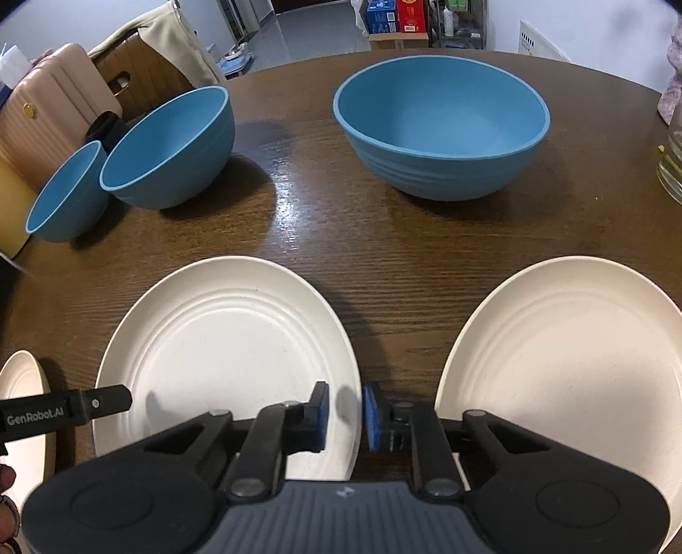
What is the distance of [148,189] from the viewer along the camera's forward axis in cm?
23.7

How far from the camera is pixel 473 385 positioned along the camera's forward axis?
157mm

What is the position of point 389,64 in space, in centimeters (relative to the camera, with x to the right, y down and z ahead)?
(3.9, -17.9, 23.4)

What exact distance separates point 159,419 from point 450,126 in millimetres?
315

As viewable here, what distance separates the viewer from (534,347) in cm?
16.4

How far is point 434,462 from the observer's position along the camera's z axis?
0.199ft

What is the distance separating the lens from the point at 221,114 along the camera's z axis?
0.243 m

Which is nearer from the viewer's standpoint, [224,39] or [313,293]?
[313,293]

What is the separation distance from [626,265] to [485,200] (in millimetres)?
126

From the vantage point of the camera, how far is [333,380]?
0.523 feet

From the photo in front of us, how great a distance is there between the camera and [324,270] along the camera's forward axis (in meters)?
0.227

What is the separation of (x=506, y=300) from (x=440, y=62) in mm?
207

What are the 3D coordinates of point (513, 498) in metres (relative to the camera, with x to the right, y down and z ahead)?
(0.032, 0.040, 0.045)

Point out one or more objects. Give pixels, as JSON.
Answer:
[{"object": "pink case", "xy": [47, 119]}]

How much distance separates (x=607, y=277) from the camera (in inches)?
6.25

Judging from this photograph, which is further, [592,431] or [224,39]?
[224,39]

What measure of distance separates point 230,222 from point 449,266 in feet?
0.591

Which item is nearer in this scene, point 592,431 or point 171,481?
point 171,481
